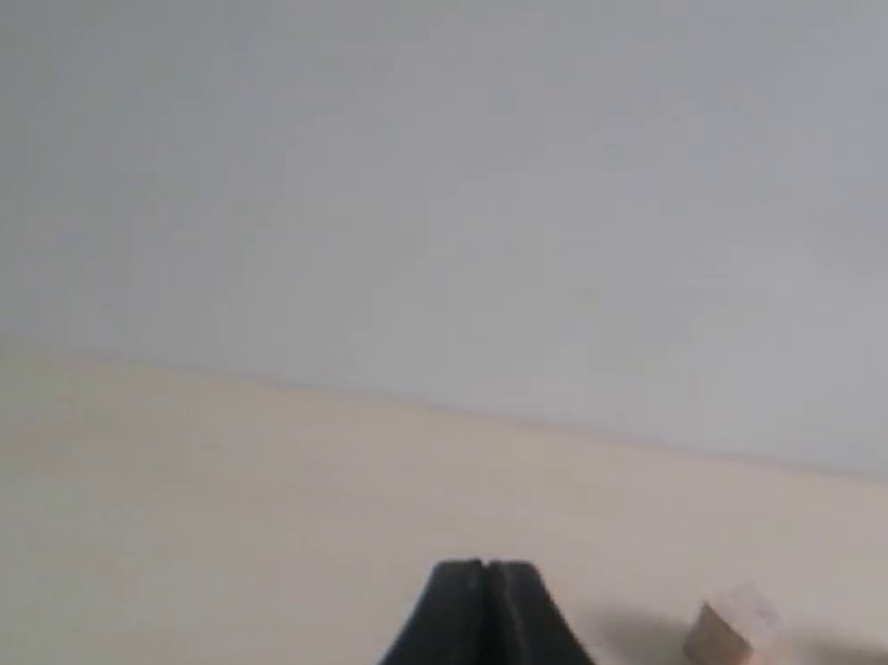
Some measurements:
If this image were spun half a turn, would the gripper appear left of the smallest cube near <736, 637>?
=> no
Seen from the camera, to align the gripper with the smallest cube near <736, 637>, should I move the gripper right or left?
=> right
